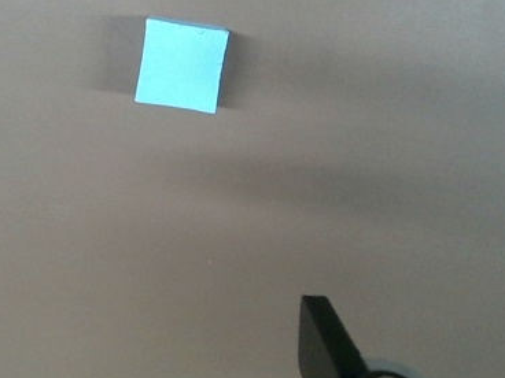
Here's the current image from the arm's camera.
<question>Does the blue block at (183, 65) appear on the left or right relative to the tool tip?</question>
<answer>Right.</answer>
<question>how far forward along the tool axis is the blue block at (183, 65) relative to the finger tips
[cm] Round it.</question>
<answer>~22 centimetres.</answer>
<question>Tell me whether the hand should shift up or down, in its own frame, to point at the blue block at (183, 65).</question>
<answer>Up.</answer>
